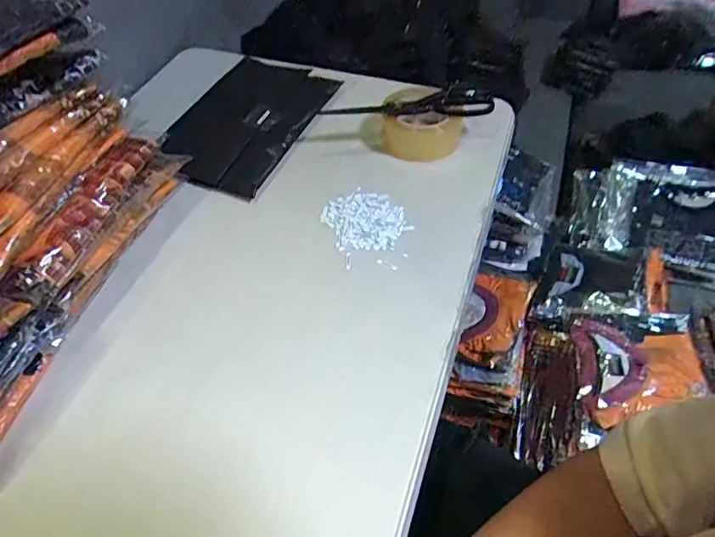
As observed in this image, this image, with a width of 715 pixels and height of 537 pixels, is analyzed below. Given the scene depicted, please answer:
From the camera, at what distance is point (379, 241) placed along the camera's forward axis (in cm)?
61.2

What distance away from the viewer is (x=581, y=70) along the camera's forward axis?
130.9 cm

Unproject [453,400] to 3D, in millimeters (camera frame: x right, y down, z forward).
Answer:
(176, 241, 921)

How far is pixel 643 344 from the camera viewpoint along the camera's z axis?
2.580 ft

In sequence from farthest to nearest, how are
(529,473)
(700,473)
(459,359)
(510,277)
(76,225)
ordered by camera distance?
(510,277) → (459,359) → (529,473) → (76,225) → (700,473)

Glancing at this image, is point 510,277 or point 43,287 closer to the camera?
point 43,287

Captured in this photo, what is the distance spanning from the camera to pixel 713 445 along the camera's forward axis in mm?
347

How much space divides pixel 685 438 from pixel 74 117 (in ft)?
1.94

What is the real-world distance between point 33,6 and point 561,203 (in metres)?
0.97

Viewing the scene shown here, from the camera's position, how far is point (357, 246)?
2.001 feet

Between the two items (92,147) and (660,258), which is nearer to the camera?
(92,147)

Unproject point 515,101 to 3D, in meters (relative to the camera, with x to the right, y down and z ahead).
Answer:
(0.492, -0.518, 1.565)

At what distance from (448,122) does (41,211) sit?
1.648ft

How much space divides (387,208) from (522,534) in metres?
0.40

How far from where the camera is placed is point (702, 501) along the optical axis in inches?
13.59

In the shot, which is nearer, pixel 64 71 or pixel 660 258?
pixel 64 71

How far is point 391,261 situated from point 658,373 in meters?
0.46

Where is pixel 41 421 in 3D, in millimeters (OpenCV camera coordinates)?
(-313, 151, 499)

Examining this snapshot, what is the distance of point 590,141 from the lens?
55.17 inches

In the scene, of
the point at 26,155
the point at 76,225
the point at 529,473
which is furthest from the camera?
the point at 529,473

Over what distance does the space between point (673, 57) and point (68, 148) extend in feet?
5.66

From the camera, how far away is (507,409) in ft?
2.88

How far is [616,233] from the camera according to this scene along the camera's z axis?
0.98m
